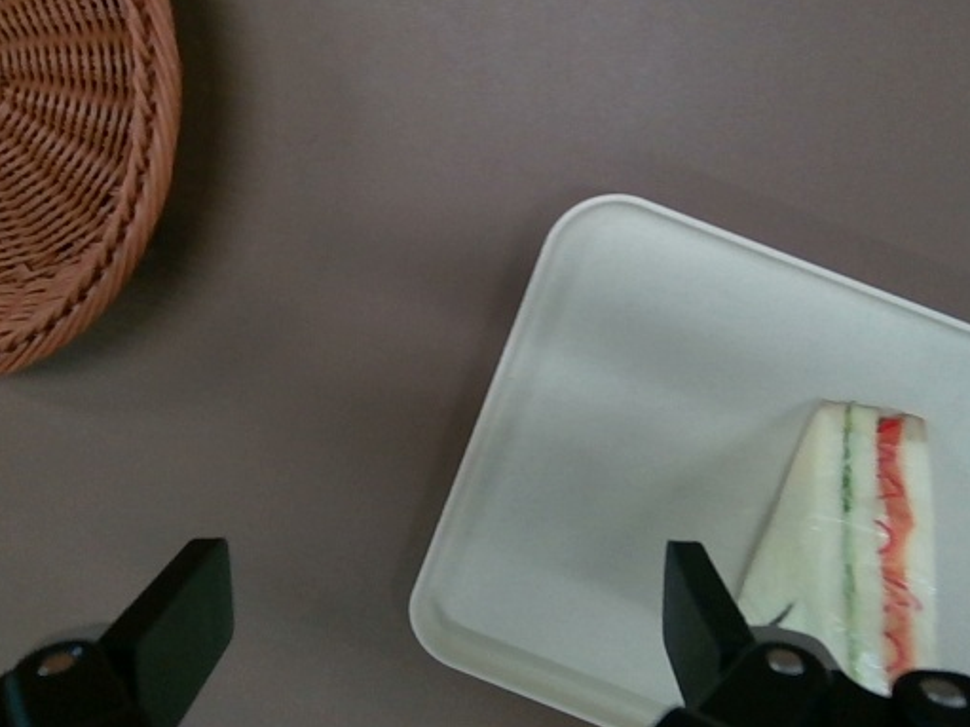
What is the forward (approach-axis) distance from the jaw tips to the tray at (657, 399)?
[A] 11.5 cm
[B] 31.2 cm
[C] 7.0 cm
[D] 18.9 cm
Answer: D
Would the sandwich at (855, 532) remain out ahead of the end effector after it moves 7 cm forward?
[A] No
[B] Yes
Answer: B
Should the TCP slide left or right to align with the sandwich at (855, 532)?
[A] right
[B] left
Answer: A
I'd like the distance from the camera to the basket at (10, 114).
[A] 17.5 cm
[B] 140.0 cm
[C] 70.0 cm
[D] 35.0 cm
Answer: D
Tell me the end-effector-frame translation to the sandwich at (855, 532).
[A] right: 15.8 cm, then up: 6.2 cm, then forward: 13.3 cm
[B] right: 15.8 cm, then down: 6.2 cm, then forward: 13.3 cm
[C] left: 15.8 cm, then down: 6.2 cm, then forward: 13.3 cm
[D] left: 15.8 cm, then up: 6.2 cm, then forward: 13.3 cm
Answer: B
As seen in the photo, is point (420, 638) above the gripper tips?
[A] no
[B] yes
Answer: A
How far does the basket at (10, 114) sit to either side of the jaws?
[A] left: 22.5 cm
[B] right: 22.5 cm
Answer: A
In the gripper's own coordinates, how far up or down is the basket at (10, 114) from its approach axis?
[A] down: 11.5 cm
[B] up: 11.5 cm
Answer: B
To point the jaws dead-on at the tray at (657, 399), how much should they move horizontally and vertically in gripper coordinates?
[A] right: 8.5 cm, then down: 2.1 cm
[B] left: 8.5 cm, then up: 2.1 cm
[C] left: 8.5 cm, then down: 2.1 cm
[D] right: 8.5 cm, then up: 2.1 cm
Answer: A
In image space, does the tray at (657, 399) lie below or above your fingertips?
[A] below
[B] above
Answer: B
